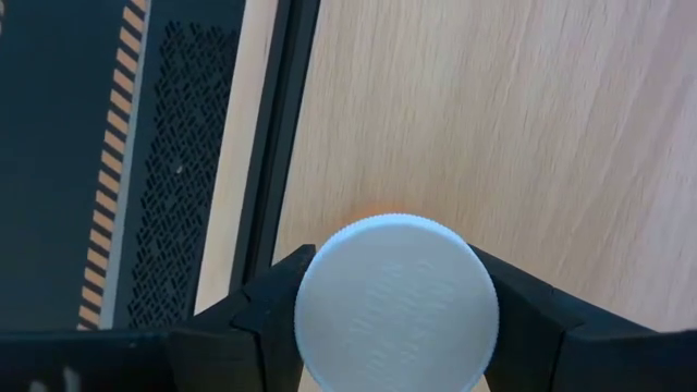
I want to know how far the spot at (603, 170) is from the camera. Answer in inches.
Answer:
5 in.
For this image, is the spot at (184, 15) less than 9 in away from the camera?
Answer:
No.
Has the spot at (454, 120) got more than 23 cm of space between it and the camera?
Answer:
No.
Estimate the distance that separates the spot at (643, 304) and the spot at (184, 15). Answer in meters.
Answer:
0.56 m.
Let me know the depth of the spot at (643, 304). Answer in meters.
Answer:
0.13 m.
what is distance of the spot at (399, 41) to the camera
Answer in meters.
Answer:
0.14 m.
